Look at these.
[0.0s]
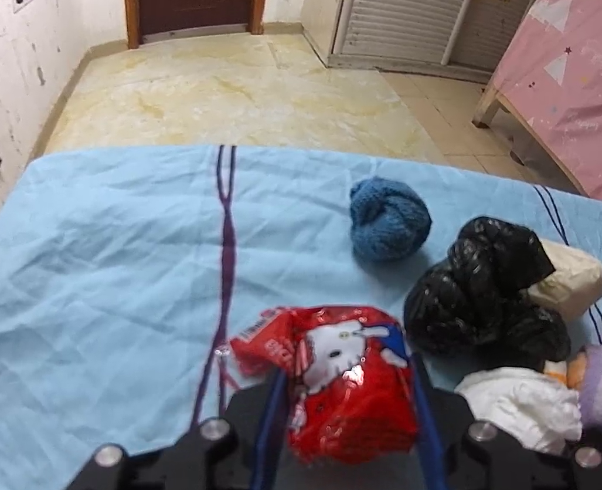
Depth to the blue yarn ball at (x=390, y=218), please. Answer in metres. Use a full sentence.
The z-distance from the camera to the blue yarn ball at (x=390, y=218) is 0.143 m.
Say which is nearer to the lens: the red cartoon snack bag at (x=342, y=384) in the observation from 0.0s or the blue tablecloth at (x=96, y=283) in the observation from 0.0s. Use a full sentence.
In the comparison between the red cartoon snack bag at (x=342, y=384) in the observation from 0.0s and the blue tablecloth at (x=96, y=283) in the observation from 0.0s, the closer to the camera is the red cartoon snack bag.
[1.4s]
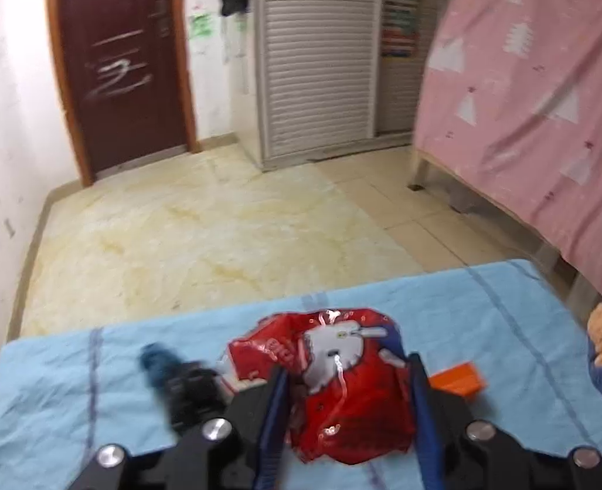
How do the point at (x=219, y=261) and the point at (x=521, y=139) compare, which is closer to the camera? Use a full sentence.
Comparing the point at (x=219, y=261) with the point at (x=521, y=139), the nearer to the camera is the point at (x=521, y=139).
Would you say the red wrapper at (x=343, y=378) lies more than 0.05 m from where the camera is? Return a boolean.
True
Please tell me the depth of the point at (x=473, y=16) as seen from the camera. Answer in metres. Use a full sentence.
From the lens, the point at (x=473, y=16) is about 1.278 m away.
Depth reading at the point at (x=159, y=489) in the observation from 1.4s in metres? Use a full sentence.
From where the picture was taken, the point at (x=159, y=489) in the observation from 1.4s is about 0.064 m away.
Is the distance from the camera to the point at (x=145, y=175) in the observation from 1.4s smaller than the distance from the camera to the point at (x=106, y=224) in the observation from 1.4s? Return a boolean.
False
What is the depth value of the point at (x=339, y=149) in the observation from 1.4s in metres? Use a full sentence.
The point at (x=339, y=149) in the observation from 1.4s is at a depth of 2.286 m.
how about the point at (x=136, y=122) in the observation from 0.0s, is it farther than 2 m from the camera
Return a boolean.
False
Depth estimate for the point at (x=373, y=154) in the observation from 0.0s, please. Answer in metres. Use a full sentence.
Measured from the camera, the point at (x=373, y=154) in the observation from 0.0s is 1.431 m away.
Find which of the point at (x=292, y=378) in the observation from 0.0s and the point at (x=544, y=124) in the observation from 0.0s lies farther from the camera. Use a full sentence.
Looking at the point at (x=292, y=378) in the observation from 0.0s and the point at (x=544, y=124) in the observation from 0.0s, the one further back is the point at (x=544, y=124) in the observation from 0.0s.
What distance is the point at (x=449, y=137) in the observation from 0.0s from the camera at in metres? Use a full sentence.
Seen from the camera, the point at (x=449, y=137) in the observation from 0.0s lies at a depth of 1.596 m.
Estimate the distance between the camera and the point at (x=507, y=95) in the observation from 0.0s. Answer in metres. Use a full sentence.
The point at (x=507, y=95) in the observation from 0.0s is at a depth of 1.449 m.
